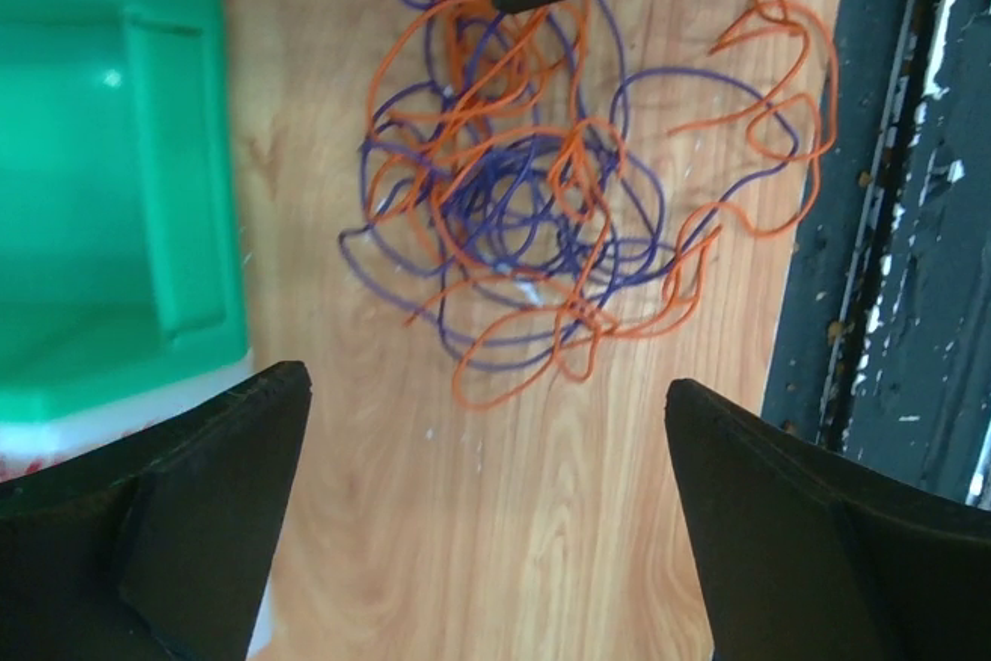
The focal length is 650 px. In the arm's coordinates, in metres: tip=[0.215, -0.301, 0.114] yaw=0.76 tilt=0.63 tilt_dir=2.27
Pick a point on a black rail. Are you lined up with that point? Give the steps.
Black rail: at (955, 239)
Spot straight below the gripper: (477, 287)
Gap right in the image ≈ 0.191 m
Gap up in the image ≈ 0.020 m
Image right, in the arm's axes = (cos(yaw), sin(yaw)) = (cos(0.76), sin(0.76)) = (0.725, 0.689)
Image up, in the arm's axes = (-sin(yaw), cos(yaw)) = (-0.689, 0.725)
Move = gap right * image right + gap up * image up = 0.191 * (0.725, 0.689) + 0.020 * (-0.689, 0.725) = (0.125, 0.146) m
New position = tip + move = (0.215, -0.301) + (0.125, 0.146) = (0.340, -0.155) m
Length of the move = sqrt(0.125^2 + 0.146^2) = 0.192 m
Lined up (within 0.02 m)? 0.192 >= 0.02, so no
